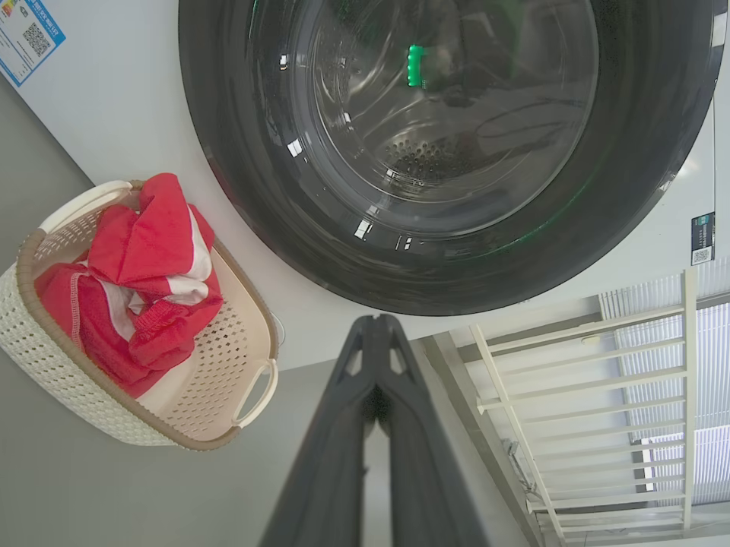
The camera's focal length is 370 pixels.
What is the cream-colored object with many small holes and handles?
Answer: It is a plastic laundry basket.
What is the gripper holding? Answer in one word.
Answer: Nothing
please estimate depth for the point at [254, 152]
Answer: The z-distance from the camera to the point at [254, 152] is 41.6 cm.
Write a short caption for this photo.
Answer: Laundry basket beside a washing machine
The spot at pixel [544, 446] or the basket at [55, 373], farther from camera?
Answer: In this photo, of the spot at pixel [544, 446] and the basket at [55, 373], the more distant one is the spot at pixel [544, 446].
